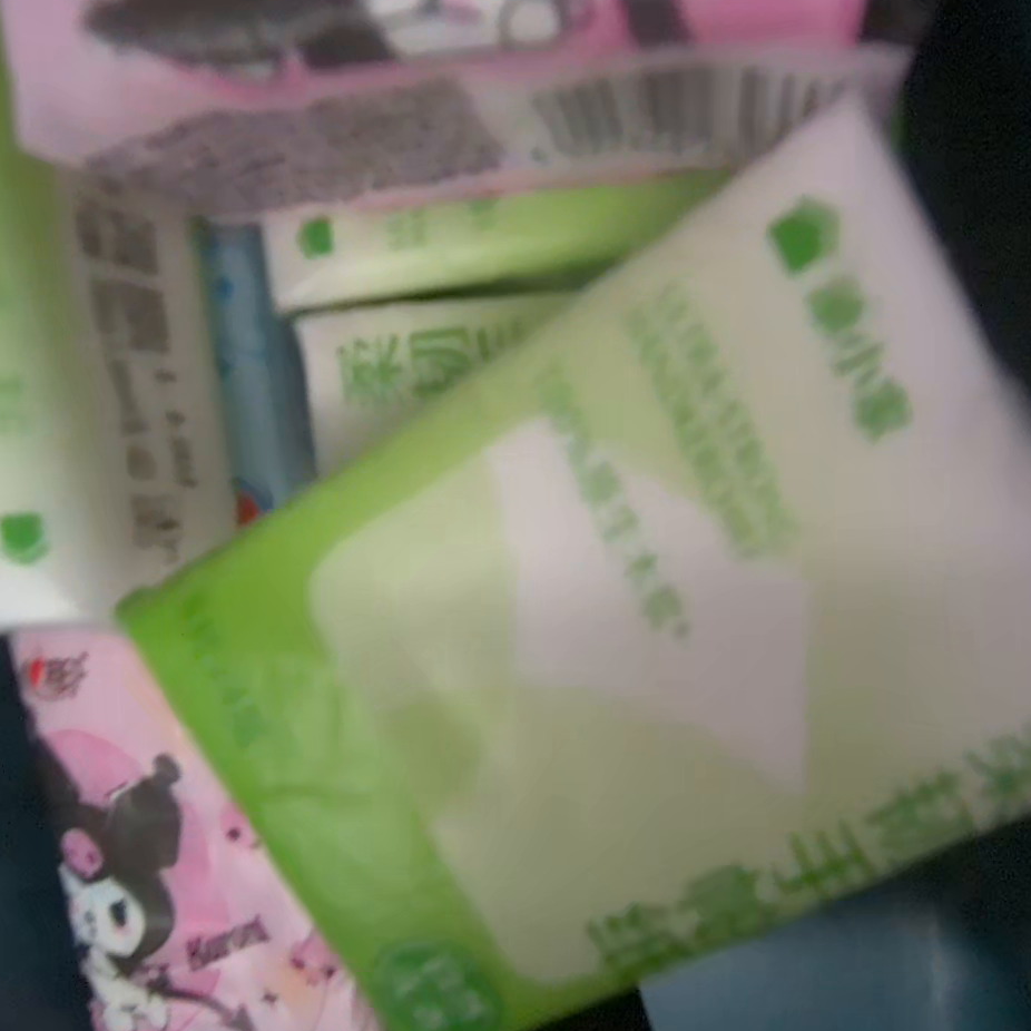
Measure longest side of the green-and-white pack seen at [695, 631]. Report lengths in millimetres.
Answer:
66 millimetres
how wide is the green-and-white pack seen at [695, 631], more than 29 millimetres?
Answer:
Yep
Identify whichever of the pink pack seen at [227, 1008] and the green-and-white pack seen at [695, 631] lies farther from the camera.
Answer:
The pink pack
